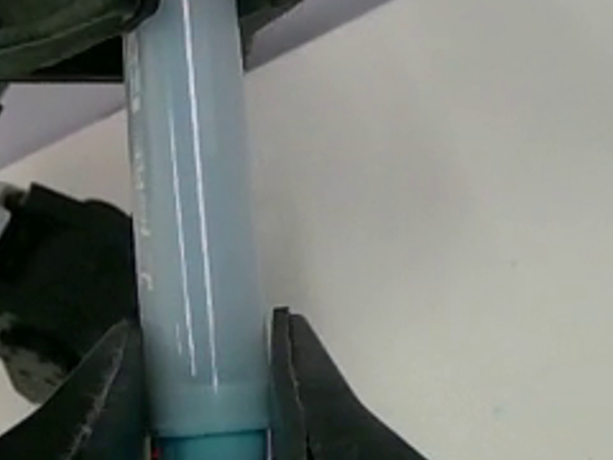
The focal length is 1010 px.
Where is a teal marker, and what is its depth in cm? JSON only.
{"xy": [203, 310], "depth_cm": 13.0}
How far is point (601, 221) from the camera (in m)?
0.493
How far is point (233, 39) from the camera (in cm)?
14.3
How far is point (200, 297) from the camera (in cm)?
13.1
